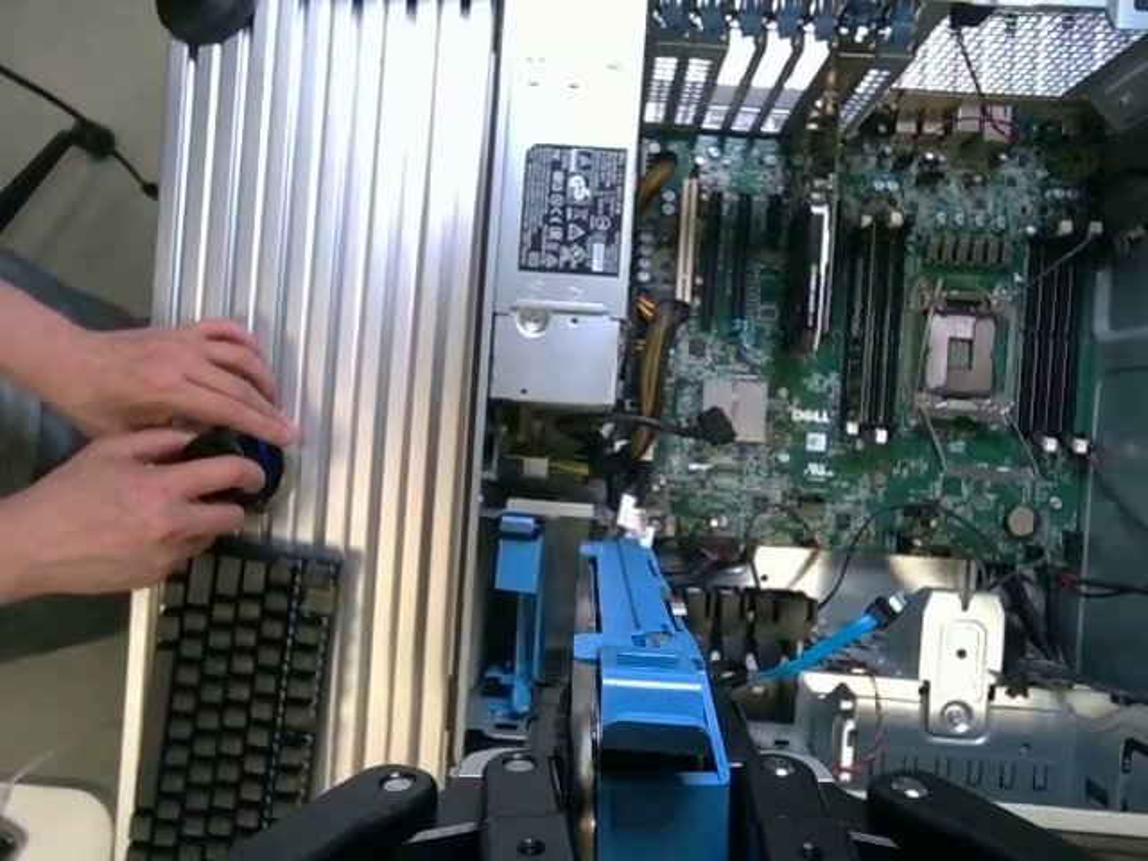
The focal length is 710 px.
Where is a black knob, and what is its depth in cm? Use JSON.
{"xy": [217, 443], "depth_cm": 47.3}
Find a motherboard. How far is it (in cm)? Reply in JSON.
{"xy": [906, 381], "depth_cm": 49.4}
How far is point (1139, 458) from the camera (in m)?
0.442
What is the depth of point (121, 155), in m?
1.381
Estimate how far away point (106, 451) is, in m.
0.428
